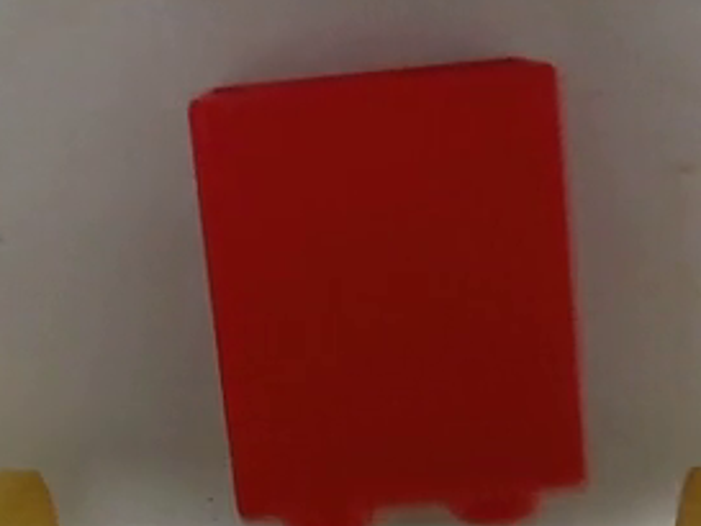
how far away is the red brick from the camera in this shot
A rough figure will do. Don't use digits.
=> Eighty-seven millimetres
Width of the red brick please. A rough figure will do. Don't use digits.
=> Thirty-one millimetres
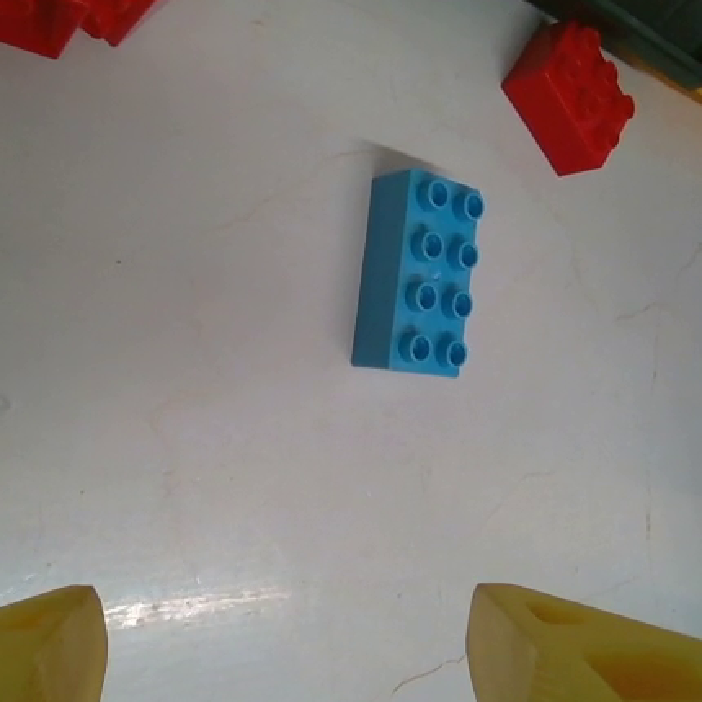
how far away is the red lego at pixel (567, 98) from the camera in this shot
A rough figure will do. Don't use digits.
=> Two hundred thirty-four millimetres
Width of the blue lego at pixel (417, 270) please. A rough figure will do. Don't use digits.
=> Thirty-six millimetres
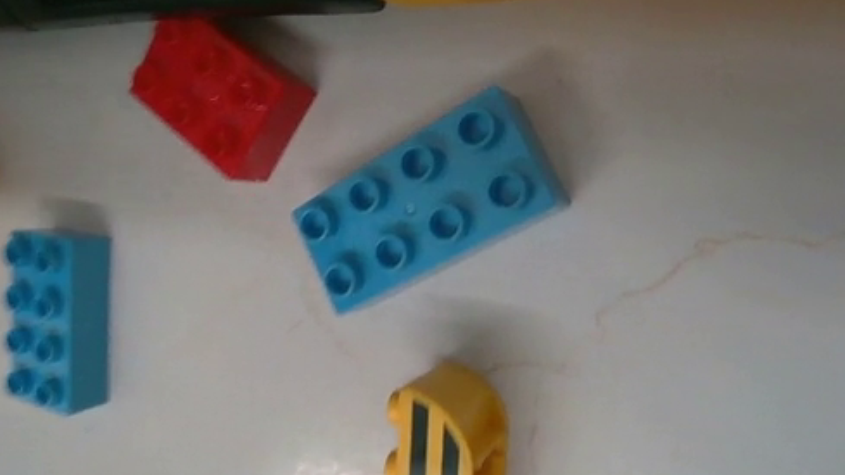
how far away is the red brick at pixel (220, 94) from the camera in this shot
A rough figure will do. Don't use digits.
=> One hundred ninety-two millimetres
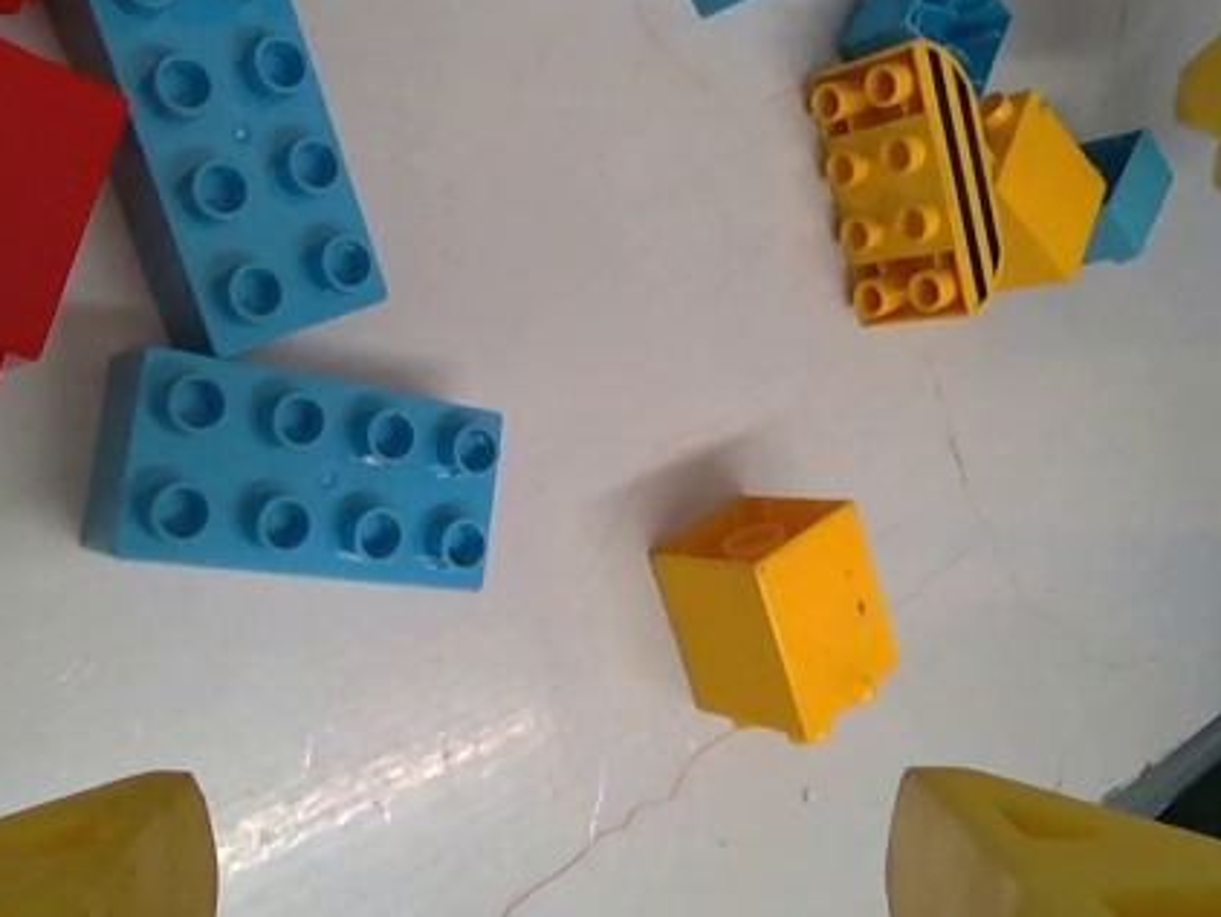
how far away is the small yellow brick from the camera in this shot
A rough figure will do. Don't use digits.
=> Two hundred twenty-one millimetres
